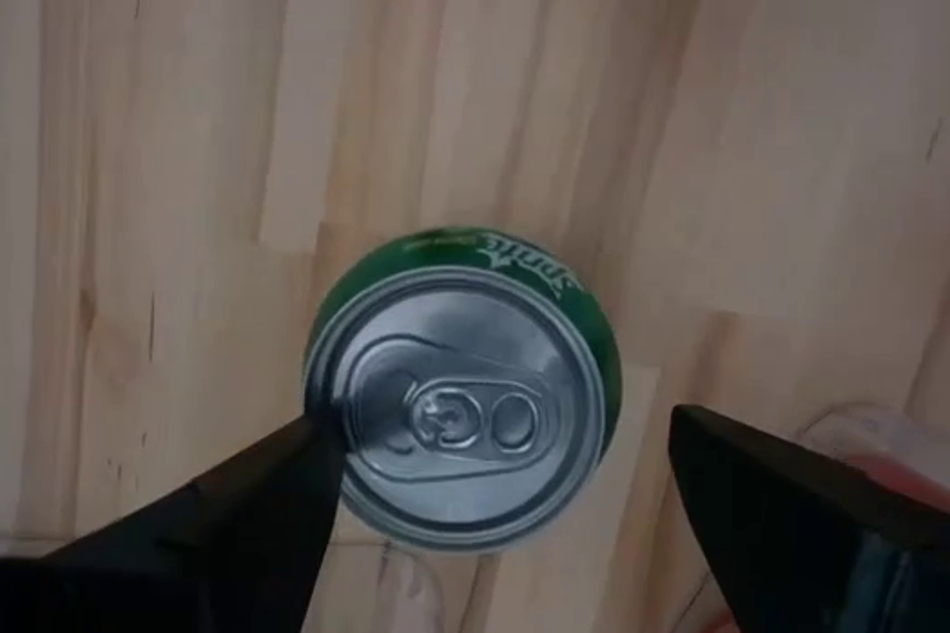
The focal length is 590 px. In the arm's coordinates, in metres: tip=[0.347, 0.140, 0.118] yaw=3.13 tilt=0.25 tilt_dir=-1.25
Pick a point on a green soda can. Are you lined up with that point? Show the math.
Green soda can: pixel (461, 403)
Spot straight below the gripper: (501, 434)
Gap right in the picture ≈ -0.007 m
Gap up in the picture ≈ 0.008 m
Picture right, in the arm's axes = (cos(yaw), sin(yaw)) = (cos(3.13), sin(3.13)) = (-1.000, 0.012)
Picture up, in the arm's axes = (-sin(yaw), cos(yaw)) = (-0.012, -1.000)
Move = gap right × picture right + gap up × picture up = -0.007 × (-1.000, 0.012) + 0.008 × (-0.012, -1.000) = (0.007, -0.008) m
Goal = tip + move = (0.347, 0.140) + (0.007, -0.008) = (0.354, 0.132) m
Distance to move = √(0.007² + (-0.008)²) = 0.011 m
Lined up (within 0.02 m)? 0.011 < 0.02, so yes
